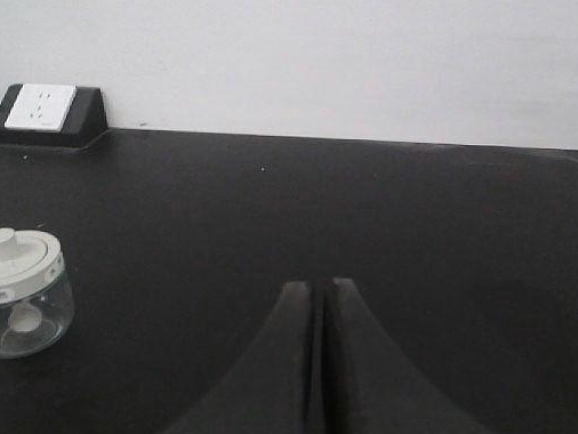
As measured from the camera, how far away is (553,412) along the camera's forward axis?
418 millimetres

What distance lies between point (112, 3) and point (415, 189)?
1.700 ft

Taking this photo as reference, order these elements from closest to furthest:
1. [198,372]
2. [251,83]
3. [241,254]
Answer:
[198,372]
[241,254]
[251,83]

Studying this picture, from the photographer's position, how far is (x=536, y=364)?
1.506 feet

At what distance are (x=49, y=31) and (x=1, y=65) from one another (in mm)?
110

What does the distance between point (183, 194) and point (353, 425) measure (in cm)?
67.0

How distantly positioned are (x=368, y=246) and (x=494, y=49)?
1.256 ft

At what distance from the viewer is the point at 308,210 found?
2.241ft

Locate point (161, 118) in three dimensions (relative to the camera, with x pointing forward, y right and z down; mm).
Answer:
(911, -207, -161)

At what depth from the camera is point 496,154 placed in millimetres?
825

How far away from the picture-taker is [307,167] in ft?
2.583

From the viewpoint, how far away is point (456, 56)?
79.4cm

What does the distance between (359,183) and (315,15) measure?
0.256m

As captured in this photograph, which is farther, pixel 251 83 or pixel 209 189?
pixel 251 83

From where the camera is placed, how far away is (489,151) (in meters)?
0.838

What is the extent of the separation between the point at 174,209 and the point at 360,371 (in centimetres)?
62.5

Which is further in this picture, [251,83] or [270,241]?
[251,83]

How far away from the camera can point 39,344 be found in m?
0.474

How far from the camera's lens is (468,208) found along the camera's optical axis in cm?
68.7

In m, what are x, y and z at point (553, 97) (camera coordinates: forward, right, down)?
(0.809, 0.393, -0.178)

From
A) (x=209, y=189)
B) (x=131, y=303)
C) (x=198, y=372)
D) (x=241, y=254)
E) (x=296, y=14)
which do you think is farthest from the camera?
(x=296, y=14)

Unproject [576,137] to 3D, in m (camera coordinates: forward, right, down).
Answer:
(0.836, 0.441, -0.122)

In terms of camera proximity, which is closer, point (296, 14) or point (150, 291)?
point (150, 291)
